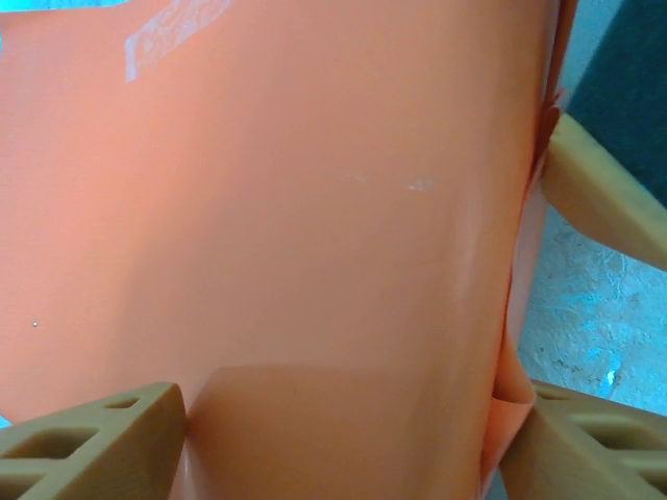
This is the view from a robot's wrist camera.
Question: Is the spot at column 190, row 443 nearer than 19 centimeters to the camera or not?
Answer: Yes

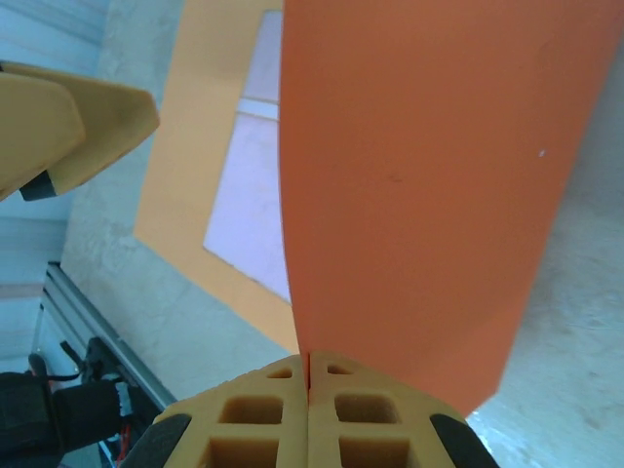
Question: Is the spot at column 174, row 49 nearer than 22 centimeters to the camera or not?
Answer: No

